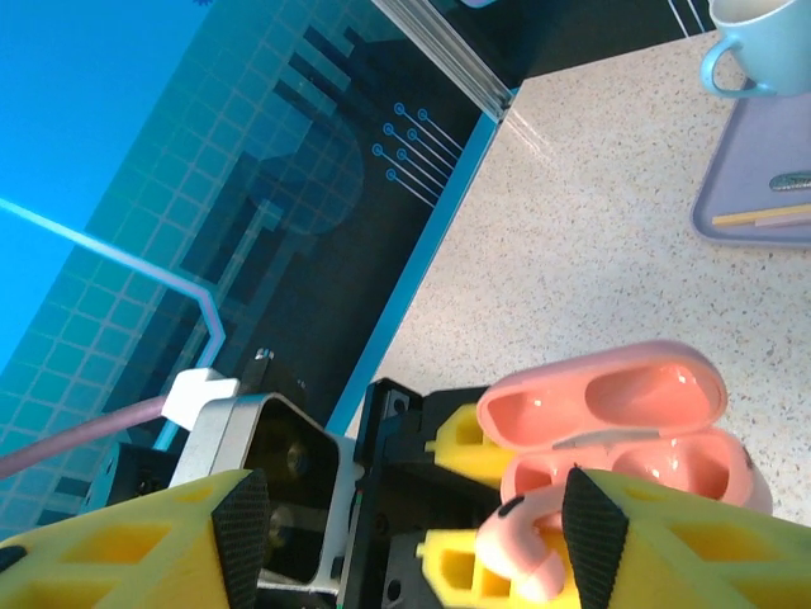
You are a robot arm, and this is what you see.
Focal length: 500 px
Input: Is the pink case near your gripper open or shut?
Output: Open
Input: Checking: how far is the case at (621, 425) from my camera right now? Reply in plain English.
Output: Roughly 11.8cm from the viewpoint.
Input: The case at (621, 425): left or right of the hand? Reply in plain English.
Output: Confirmed: right.
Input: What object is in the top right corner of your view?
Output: A light blue mug
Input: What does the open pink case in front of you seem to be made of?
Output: Glossy plastic
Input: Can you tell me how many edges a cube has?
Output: A cube has 12 edges.
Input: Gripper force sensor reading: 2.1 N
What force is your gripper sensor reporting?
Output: 2.1 N
